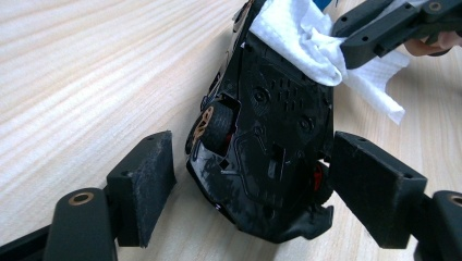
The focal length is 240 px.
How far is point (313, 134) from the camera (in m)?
0.10
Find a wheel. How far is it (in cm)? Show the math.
Pixel: (213, 127)
Opposite edges: (206, 146), (221, 104)
Apparent size = √((221 − 206)² + (146 − 104)²) = 45 px
Actual size ≈ 1.7 cm
Depth = focal length × actual size ÷ apparent size = 240 × 1.7 ÷ 45 = 9.1 cm
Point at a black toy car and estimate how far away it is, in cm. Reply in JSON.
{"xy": [258, 143], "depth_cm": 8.9}
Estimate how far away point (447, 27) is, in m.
0.13
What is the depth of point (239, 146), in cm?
8.5
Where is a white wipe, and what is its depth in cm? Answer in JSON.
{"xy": [291, 25], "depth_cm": 12.5}
